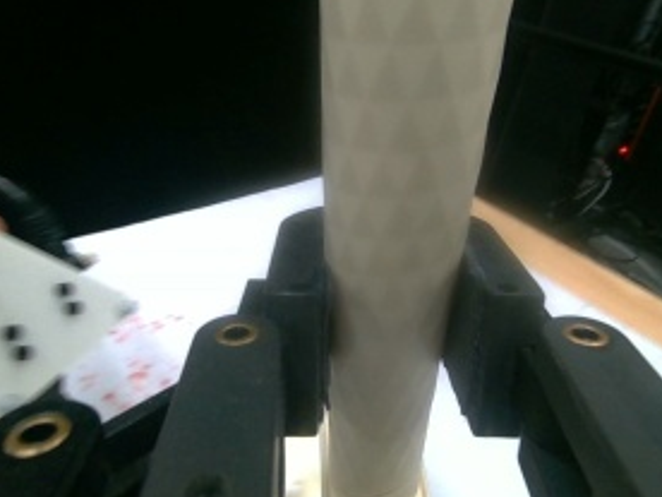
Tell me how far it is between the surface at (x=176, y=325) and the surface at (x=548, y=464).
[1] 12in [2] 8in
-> 1
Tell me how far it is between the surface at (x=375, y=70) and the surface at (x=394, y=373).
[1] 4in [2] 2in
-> 2
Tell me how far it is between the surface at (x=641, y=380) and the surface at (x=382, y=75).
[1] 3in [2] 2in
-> 2
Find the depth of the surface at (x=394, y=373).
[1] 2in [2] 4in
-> 2
